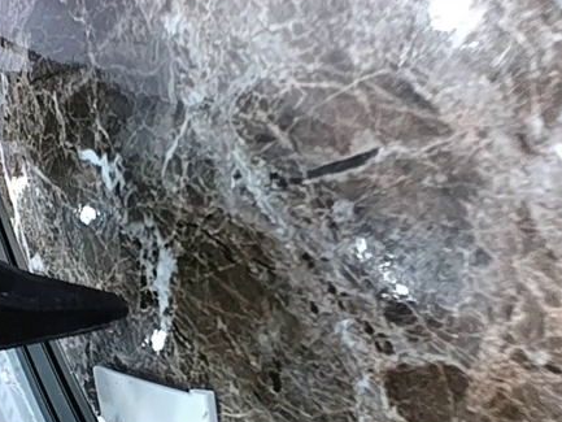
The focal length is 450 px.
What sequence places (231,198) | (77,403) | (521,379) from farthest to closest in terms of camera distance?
(77,403) > (231,198) > (521,379)

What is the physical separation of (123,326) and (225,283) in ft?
0.170

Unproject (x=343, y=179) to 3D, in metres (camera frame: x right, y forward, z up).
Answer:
(0.013, 0.090, 0.006)

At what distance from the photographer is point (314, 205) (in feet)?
0.308

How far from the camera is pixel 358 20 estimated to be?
0.085 metres

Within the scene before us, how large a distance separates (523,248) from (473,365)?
0.023 metres

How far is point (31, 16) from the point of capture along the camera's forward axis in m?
0.176

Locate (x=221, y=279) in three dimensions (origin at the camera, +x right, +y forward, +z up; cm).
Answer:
(-1.5, 11.1, -1.7)

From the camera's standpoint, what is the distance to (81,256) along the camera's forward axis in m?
0.153

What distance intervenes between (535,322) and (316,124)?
0.190ft

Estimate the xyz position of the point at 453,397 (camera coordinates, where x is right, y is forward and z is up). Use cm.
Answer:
(3.4, 7.7, -3.5)

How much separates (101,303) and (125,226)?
2.6 centimetres

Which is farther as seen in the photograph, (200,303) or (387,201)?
(200,303)

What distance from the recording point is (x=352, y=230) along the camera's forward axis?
0.292ft

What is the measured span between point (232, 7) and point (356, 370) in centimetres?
9.0

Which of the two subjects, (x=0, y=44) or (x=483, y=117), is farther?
(x=0, y=44)

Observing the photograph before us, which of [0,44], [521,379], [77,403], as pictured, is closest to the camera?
[521,379]

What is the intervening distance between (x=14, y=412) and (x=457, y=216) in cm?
25.8

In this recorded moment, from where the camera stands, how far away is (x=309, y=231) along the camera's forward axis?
0.312ft

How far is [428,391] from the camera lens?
8.0 cm

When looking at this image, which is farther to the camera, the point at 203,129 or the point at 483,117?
the point at 203,129

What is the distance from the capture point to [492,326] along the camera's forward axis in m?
0.073

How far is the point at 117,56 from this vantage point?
0.134 m
